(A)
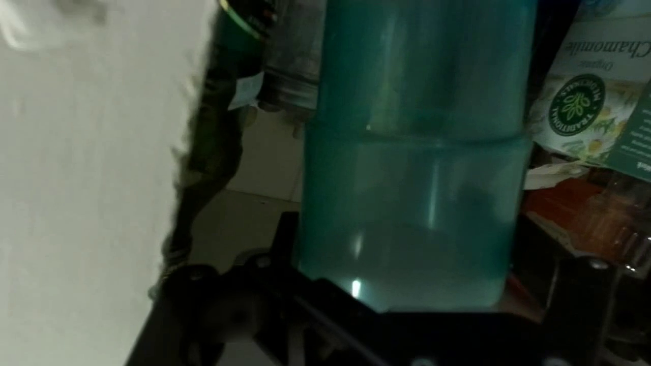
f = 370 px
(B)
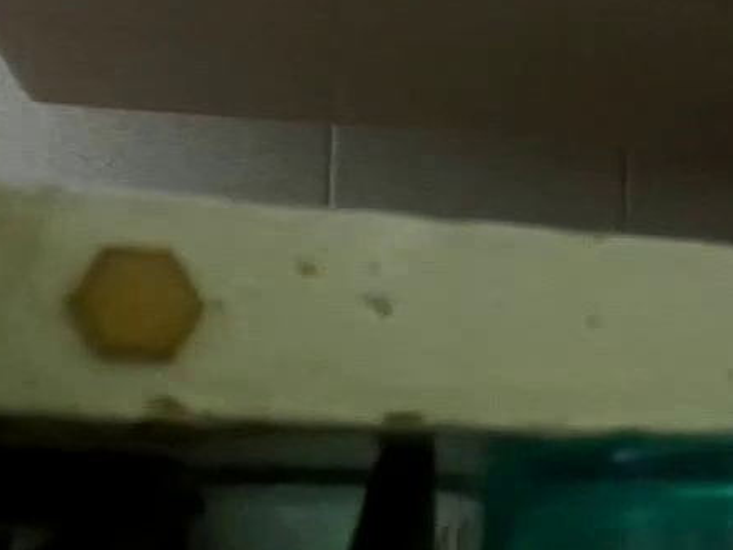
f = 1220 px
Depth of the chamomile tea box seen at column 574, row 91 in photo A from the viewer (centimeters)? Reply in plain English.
Roughly 24.4 cm from the viewpoint.
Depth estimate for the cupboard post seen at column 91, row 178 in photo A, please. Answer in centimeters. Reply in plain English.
That's 8.6 cm.
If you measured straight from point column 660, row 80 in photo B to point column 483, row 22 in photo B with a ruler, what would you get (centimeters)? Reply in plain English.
It comes to 6.0 cm.
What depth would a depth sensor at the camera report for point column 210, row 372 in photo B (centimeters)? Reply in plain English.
Roughly 11.7 cm from the viewpoint.
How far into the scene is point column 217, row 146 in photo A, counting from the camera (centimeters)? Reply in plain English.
About 16.6 cm.
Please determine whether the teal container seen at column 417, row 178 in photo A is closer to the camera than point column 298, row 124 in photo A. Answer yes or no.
yes
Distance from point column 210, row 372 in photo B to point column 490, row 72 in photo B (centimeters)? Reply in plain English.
Around 20.2 cm, point to point.
